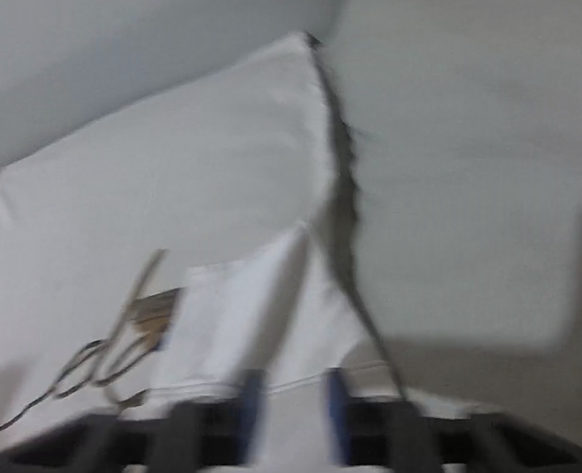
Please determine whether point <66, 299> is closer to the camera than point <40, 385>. no
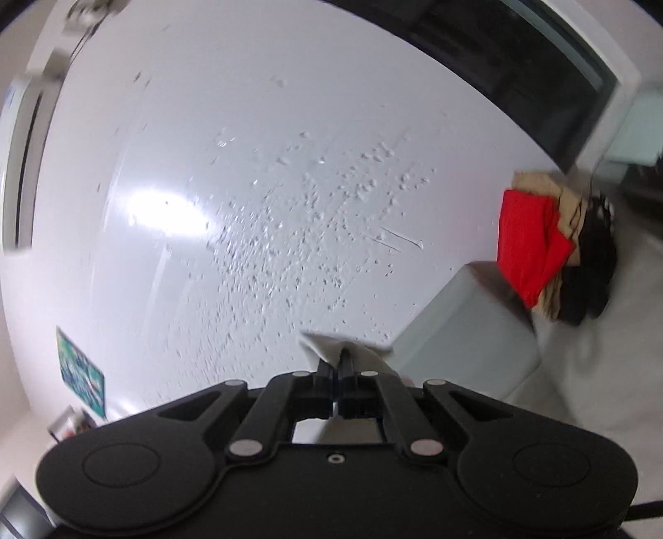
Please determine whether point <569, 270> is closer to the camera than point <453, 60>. yes
